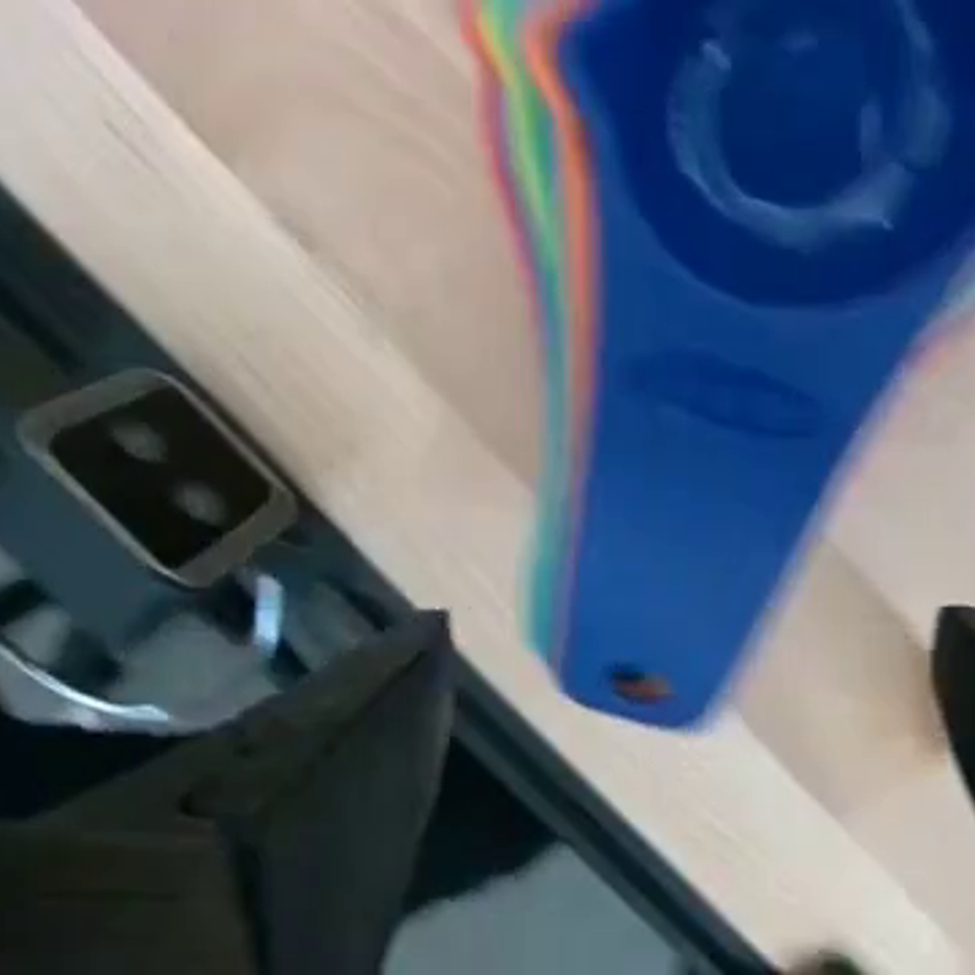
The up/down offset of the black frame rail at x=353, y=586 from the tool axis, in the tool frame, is 4.7 cm down.
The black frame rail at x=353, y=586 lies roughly 13.9 cm from the fingertips.
